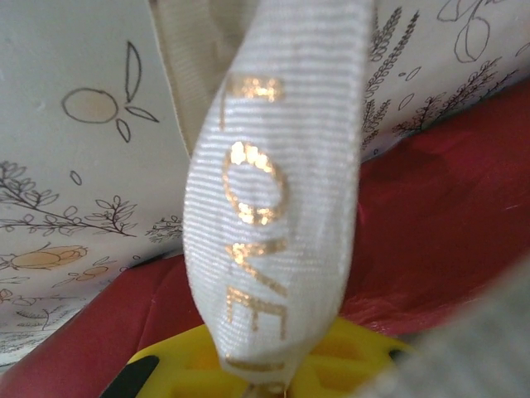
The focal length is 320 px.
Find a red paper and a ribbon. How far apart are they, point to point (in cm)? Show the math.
Red paper: pixel (448, 225), depth ≈ 9.1 cm
Ribbon: pixel (272, 206), depth ≈ 5.0 cm
Offset across the image ≈ 5.1 cm
Depth offset = 9.1 − 5.0 = 4.1 cm
Straight-line distance = √(offset across the image² + depth offset²) = √(5.1² + 4.1²) = 6.5 cm
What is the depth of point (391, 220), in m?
0.099
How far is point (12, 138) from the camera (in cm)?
5.2
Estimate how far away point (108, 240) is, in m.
0.101
